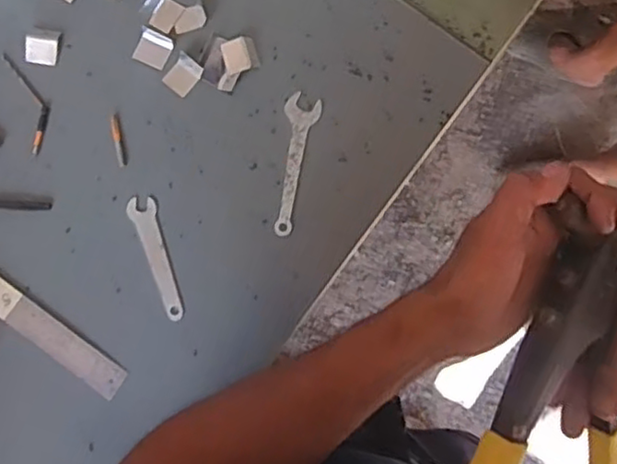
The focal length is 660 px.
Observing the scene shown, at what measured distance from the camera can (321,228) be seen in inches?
24.36

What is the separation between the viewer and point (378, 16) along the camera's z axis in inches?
25.10

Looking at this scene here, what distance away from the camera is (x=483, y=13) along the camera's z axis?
653mm

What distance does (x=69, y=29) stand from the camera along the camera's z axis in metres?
0.615

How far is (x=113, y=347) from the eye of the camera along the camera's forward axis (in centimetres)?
59.8

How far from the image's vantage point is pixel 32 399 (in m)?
0.595

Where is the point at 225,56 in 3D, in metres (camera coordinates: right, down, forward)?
(-0.081, -0.168, 0.617)

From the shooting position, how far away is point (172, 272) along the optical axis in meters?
0.606

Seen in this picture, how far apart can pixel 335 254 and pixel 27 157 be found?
0.999 ft

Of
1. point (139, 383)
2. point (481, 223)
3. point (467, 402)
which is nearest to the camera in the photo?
point (481, 223)

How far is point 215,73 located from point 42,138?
176 mm

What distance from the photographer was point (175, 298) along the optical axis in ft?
1.983

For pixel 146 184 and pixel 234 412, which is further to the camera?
pixel 146 184

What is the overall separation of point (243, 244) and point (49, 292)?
18.2 cm

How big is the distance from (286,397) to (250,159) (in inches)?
10.77

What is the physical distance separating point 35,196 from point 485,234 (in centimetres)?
41.4

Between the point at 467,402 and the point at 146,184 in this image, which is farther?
the point at 467,402

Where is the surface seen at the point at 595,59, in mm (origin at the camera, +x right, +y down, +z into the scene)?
(609, -372, 1435)

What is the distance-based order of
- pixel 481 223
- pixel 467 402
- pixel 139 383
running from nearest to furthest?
pixel 481 223 < pixel 139 383 < pixel 467 402

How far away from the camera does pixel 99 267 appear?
1.972 feet

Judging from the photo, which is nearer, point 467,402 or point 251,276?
point 251,276

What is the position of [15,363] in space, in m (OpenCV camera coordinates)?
(-0.265, 0.117, 0.595)

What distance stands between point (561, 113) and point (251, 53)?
1.160 metres
